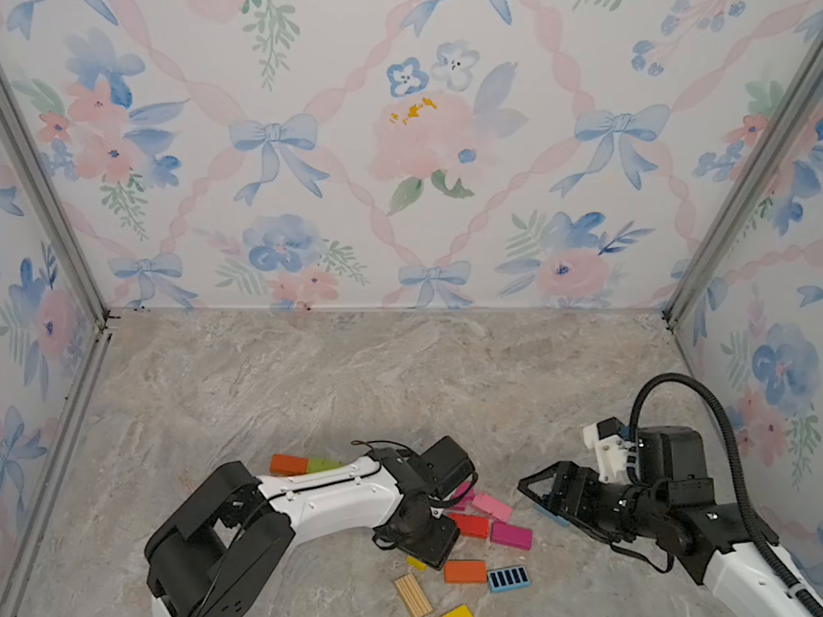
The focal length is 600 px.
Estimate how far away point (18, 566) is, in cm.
95.0
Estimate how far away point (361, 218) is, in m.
1.10
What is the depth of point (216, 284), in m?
1.23
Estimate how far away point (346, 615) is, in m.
0.86
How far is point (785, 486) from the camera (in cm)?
94.8
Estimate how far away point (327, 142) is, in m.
0.99
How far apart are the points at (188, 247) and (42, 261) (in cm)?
25.5
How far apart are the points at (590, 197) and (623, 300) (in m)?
0.28
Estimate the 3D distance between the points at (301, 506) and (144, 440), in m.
0.59
